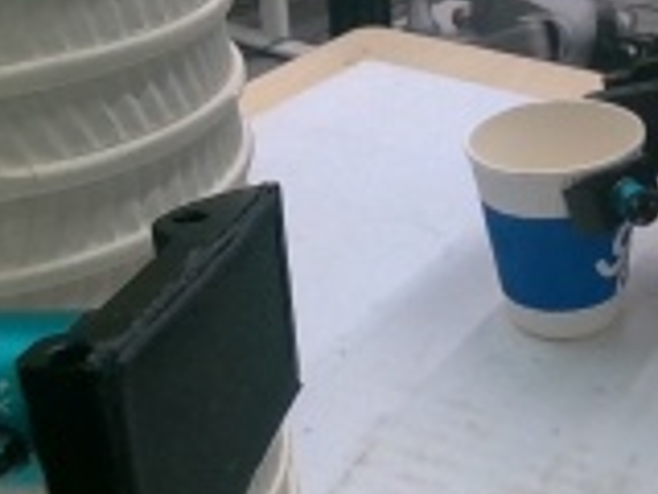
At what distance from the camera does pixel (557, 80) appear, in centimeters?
68.0 centimeters
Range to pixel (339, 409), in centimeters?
38.7 centimeters
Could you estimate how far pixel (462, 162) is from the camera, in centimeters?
56.9 centimeters
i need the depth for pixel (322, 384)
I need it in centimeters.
40.2 centimeters
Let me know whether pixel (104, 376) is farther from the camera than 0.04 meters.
yep
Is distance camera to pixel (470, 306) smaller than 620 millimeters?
yep
